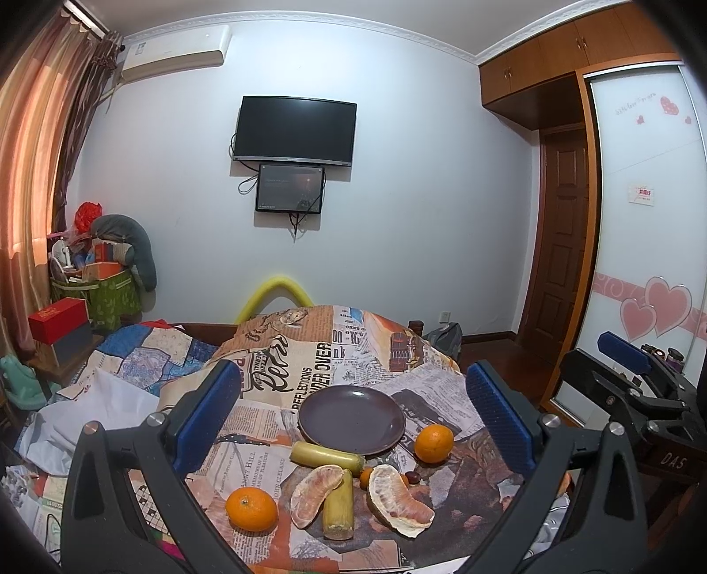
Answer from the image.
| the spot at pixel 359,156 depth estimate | 160.7 centimeters. |
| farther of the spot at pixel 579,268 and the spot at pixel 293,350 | The spot at pixel 579,268. |
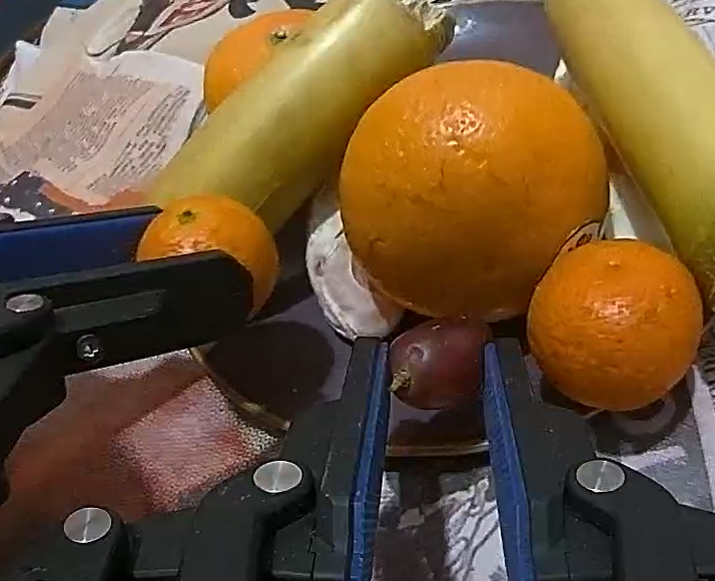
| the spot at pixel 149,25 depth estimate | 37.0 centimeters. |
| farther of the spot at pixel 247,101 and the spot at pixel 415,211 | The spot at pixel 247,101. |
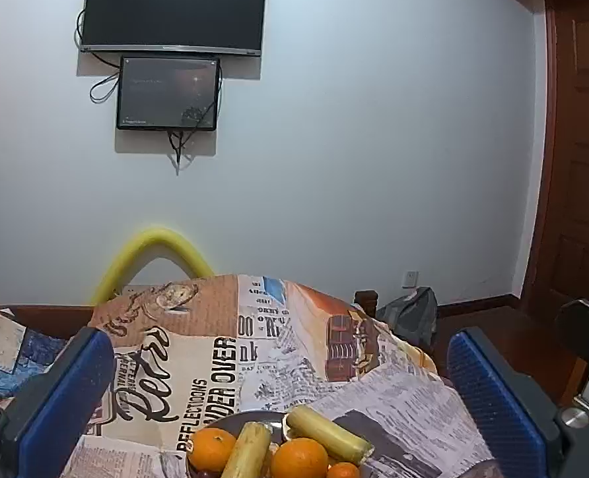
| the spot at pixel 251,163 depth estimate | 166.6 centimeters. |
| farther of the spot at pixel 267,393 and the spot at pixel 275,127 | The spot at pixel 275,127. |
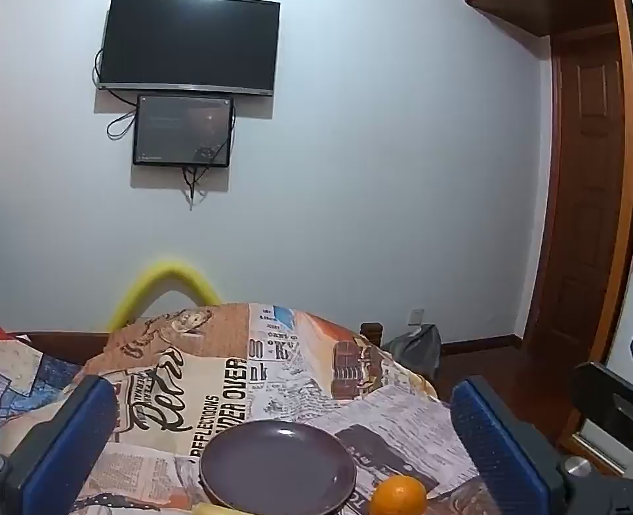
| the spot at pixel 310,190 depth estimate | 177.9 centimeters. |
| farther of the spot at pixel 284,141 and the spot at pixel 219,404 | The spot at pixel 284,141. |
